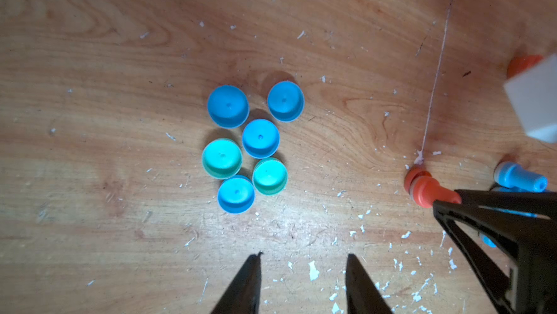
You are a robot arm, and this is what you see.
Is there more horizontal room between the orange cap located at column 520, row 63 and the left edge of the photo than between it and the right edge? yes
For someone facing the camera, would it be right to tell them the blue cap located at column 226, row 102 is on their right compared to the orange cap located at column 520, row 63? yes
